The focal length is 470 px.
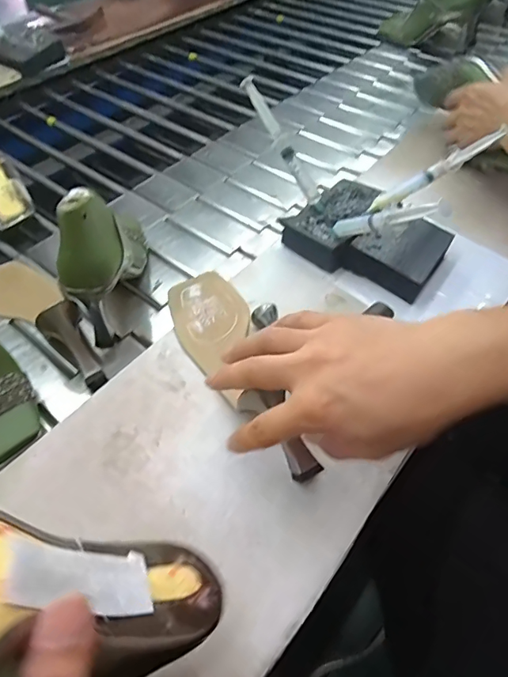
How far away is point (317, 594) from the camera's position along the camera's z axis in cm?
33.6

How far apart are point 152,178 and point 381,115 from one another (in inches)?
17.61

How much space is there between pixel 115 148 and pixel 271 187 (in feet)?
0.96

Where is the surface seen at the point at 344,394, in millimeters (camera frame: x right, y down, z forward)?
(54, 33, 281)

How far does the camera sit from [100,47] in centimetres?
100.2

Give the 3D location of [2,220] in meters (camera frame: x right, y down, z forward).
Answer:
(-0.346, -0.163, 0.655)

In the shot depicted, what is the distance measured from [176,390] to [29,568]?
0.25 m

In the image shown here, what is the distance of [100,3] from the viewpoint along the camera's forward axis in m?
1.11

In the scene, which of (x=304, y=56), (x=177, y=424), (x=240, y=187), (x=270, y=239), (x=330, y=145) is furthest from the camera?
(x=304, y=56)

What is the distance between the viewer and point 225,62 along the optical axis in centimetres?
105.6

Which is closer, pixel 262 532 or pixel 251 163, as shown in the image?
pixel 262 532

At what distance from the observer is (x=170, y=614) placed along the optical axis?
23.5 cm

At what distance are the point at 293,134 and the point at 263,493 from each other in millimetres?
682

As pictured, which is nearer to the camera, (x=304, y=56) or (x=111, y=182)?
(x=111, y=182)

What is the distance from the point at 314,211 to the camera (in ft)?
1.80

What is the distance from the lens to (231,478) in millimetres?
381

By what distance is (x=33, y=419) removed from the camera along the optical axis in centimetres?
46.6

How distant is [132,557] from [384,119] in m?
0.86

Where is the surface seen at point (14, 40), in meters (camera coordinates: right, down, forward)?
(-0.476, -0.593, 0.945)

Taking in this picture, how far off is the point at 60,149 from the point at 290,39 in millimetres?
667

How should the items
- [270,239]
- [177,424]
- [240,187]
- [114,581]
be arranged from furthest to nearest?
1. [240,187]
2. [270,239]
3. [177,424]
4. [114,581]

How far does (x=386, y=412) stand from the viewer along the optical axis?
27.5 cm

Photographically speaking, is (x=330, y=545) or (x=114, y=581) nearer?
(x=114, y=581)
